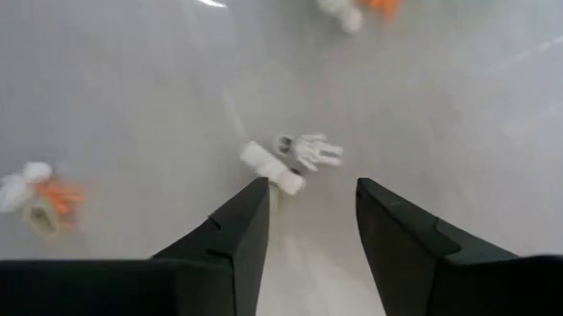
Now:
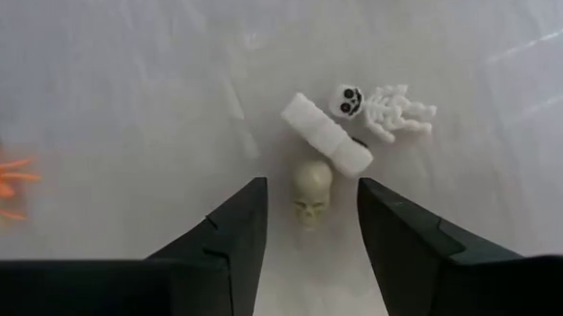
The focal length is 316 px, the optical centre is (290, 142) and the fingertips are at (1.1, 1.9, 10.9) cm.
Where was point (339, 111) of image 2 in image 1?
[279, 151]
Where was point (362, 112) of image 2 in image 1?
[293, 151]
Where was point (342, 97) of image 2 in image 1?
[279, 142]
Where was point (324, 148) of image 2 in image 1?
[270, 177]
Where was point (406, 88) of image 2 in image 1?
[321, 136]
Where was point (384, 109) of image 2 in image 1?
[307, 149]
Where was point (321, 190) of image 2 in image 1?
[273, 202]
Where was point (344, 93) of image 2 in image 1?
[280, 140]
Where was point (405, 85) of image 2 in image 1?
[320, 134]
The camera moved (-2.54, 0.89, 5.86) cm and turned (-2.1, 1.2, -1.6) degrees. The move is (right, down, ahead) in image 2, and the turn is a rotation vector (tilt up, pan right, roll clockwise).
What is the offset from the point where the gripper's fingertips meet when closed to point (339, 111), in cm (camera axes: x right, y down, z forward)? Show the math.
In image 1: (279, 151)
Lens distortion: small
Corrected for the turn = (279, 151) rotated by (2.1, -1.2, 1.6) degrees = (272, 139)
Parallax in x = 272 - 339 = -67 px
Pixels from centre = 272 - 290 = -18 px
Depth = (focal length * move right - pixels from centre * move ahead) / parallax = (316 * (-2.54) - (-18) * 5.86) / (-67) = (-802.64 - (-105.48)) / (-67) = -697.16 / (-67) = 10.4 cm
Right of the camera = (x - centre x) * depth / focal length = (339 - 290) * 10.4 / 316 = 1.6 cm
Down from the camera = (y - centre y) * depth / focal length = (111 - 142) * 10.4 / 316 = -1.0 cm
Offset = (right, down, depth) - fingertips = (1.6, -1.0, 10.4) - (1.1, 1.9, 10.9) = (0.5, -2.9, -0.5) cm
Between the fingers? no
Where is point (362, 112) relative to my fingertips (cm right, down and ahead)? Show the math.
In image 1: (293, 151)
Lens distortion: small
Corrected for the turn = (293, 151) rotated by (2.1, -1.2, 1.6) degrees = (286, 139)
Parallax in x = 286 - 362 = -76 px
Pixels from centre = 286 - 290 = -4 px
Depth = (focal length * move right - pixels from centre * move ahead) / parallax = (316 * (-2.54) - (-4) * 5.86) / (-76) = (-802.64 - (-23.44)) / (-76) = -779.2 / (-76) = 10.3 cm
Right of the camera = (x - centre x) * depth / focal length = (362 - 290) * 10.3 / 316 = 2.3 cm
Down from the camera = (y - centre y) * depth / focal length = (112 - 142) * 10.3 / 316 = -1.0 cm
Offset = (right, down, depth) - fingertips = (2.3, -1.0, 10.3) - (1.1, 1.9, 10.9) = (1.2, -2.9, -0.6) cm
Between the fingers? no
